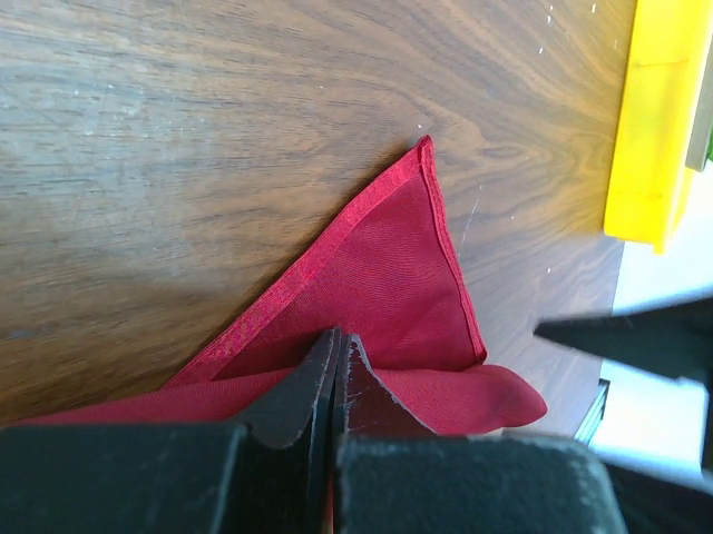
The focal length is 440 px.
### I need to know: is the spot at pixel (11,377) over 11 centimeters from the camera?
Nope

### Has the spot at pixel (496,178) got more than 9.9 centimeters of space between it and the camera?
Yep

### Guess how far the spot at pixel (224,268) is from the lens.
I'd estimate 11.5 centimeters.

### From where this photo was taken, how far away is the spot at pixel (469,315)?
It's roughly 22.8 centimeters from the lens.

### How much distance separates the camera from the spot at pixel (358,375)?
Maybe 10.3 centimeters.

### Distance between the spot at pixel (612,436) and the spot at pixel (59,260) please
That's roughly 88.7 centimeters.

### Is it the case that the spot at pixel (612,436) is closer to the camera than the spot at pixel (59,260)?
Nope

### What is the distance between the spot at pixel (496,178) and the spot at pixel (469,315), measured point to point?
Approximately 7.7 centimeters.

